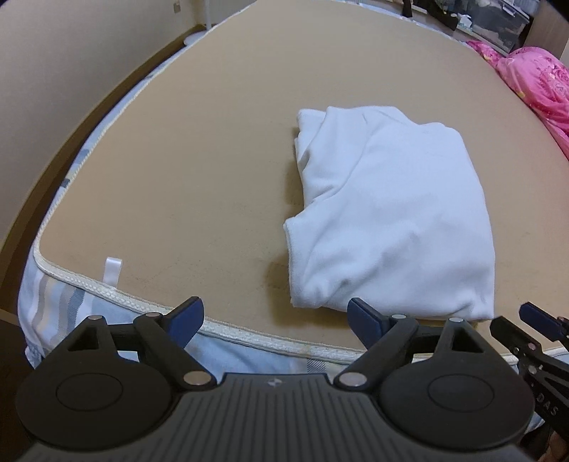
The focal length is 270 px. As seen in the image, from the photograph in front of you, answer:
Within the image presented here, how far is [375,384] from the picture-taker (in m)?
0.06

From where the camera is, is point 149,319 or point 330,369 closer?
point 149,319

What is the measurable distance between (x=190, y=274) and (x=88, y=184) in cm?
21.1

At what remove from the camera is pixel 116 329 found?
87 mm

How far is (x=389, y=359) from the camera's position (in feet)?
0.23

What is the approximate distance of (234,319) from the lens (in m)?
0.22

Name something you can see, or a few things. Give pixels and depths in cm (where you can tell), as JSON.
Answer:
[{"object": "white garment", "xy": [390, 220], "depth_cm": 22.3}, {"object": "tan mattress", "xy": [178, 160], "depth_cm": 30.0}, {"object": "small white tag", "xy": [112, 270], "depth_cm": 22.8}, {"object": "pink blanket", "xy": [533, 81]}]

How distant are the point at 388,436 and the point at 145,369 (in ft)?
0.21

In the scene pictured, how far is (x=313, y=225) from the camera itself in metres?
0.21

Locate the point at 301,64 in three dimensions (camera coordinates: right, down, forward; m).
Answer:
(0.043, -0.375, 0.450)

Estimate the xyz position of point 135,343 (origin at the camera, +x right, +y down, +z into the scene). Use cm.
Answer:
(-5.8, 3.9, 8.8)

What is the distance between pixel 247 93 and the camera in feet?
1.24

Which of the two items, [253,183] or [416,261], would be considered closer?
[416,261]

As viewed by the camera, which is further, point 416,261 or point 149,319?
point 416,261

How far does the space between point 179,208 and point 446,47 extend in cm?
130.4

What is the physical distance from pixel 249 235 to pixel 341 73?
1.361 ft

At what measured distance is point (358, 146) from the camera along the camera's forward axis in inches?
10.36

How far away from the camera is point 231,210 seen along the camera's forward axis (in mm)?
269
